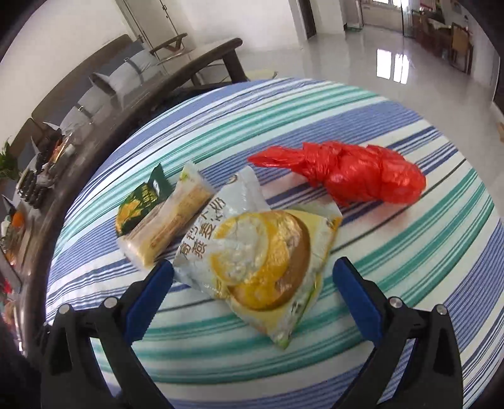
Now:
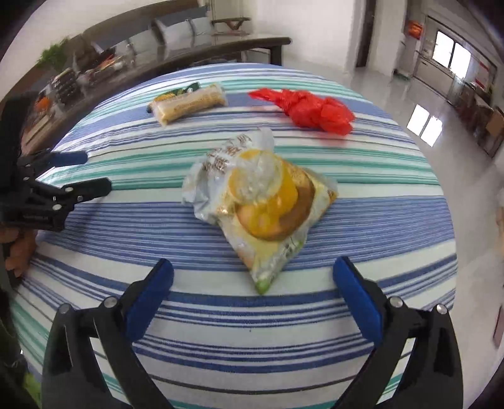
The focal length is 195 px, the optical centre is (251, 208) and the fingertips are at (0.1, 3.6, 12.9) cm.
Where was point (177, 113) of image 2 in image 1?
[159, 248]
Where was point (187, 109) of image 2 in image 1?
[169, 237]
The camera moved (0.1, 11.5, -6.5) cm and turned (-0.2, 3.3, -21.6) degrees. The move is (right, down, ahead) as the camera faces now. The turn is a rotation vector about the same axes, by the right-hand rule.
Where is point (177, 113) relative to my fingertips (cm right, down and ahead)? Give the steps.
In image 1: (159, 248)
Lens distortion: too large to triangulate
Depth ≈ 20.2 cm
Right of the camera ≈ -8.9 cm
Down from the camera ≈ -11.6 cm
From the fingertips = (right, down, depth) - fingertips = (-8.9, -11.6, 20.2) - (0.1, 3.6, 12.9) = (-9.0, -15.2, 7.3) cm
Between the fingers? no
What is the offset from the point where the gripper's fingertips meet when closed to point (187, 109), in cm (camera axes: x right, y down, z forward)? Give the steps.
In image 1: (169, 237)
Lens distortion: too large to triangulate
Depth ≈ 20.6 cm
Right of the camera ≈ -7.8 cm
Down from the camera ≈ -12.1 cm
From the fingertips = (right, down, depth) - fingertips = (-7.8, -12.1, 20.6) - (0.1, 3.6, 12.9) = (-7.9, -15.7, 7.7) cm
Between the fingers? no
